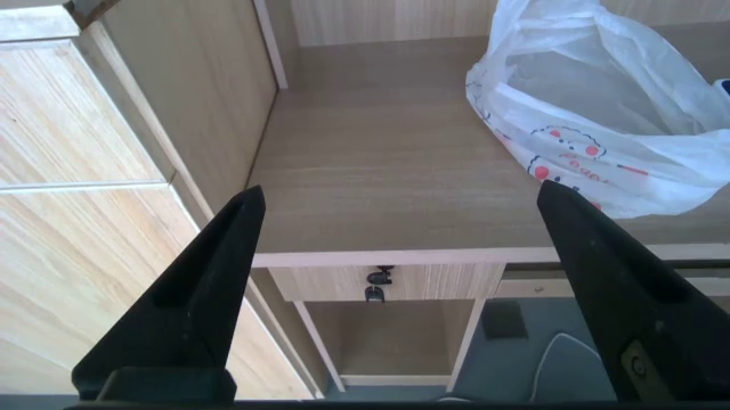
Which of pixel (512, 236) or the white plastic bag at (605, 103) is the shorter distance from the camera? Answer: Pixel (512, 236).
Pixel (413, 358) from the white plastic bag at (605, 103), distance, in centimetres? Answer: 65.5 centimetres.
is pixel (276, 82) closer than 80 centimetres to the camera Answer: Yes.
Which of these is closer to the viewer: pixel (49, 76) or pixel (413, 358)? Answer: Pixel (49, 76).
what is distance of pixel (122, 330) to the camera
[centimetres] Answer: 7.6 centimetres.
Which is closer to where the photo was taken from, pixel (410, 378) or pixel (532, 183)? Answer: Pixel (532, 183).
